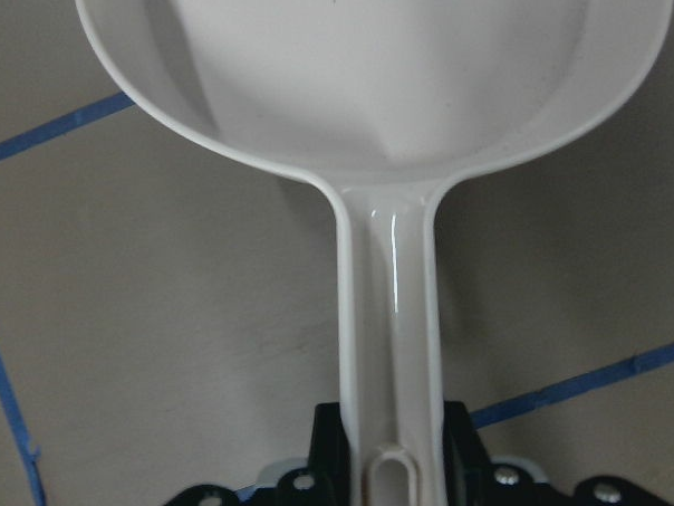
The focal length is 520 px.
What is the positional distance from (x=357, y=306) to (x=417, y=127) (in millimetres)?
107

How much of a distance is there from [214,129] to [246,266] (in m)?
0.101

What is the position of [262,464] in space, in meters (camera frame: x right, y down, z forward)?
(-0.043, 0.121, 0.299)

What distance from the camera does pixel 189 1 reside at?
0.221 metres

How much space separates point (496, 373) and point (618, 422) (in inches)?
2.82

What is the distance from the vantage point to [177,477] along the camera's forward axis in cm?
30.4

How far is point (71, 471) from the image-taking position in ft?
1.017

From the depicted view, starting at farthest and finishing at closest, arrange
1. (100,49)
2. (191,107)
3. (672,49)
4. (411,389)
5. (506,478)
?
(672,49)
(191,107)
(100,49)
(411,389)
(506,478)

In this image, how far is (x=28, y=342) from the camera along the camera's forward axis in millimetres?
309

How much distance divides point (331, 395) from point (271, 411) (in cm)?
3.6

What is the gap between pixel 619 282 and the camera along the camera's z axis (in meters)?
0.278

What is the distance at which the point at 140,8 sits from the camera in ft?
0.681

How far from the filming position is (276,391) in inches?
11.67

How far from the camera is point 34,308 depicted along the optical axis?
308mm

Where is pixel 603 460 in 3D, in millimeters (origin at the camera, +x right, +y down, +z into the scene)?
(147, 115, 283)

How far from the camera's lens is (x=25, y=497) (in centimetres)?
31.3

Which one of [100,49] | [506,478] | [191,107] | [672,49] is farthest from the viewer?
[672,49]

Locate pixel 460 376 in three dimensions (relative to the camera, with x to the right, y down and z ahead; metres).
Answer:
(0.069, 0.069, 0.288)

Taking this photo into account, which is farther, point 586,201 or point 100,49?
point 586,201

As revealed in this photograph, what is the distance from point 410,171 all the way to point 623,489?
11.2 centimetres

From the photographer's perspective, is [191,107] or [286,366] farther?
[286,366]

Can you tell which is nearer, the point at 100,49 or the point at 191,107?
the point at 100,49

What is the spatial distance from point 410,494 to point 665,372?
0.206 m
